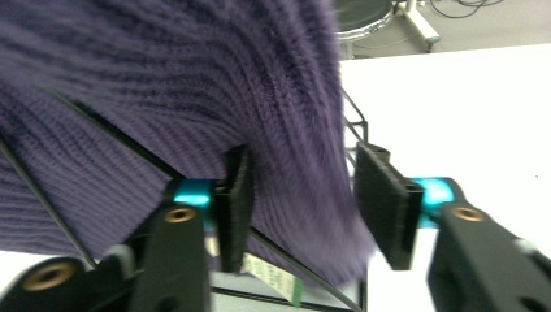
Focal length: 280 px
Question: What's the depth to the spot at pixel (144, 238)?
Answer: Its depth is about 3 in.

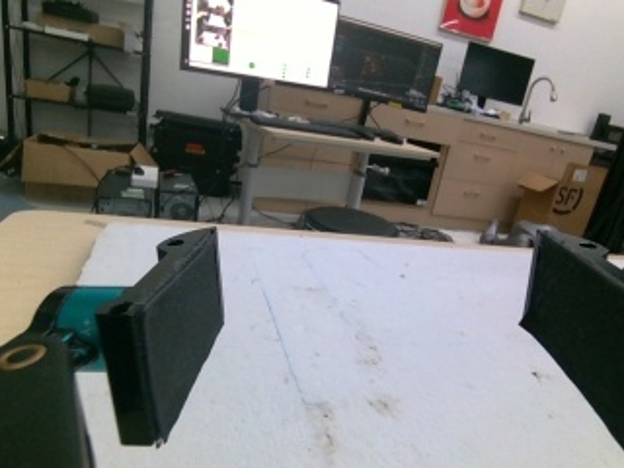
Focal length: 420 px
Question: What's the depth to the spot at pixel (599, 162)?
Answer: Its depth is about 129 in.

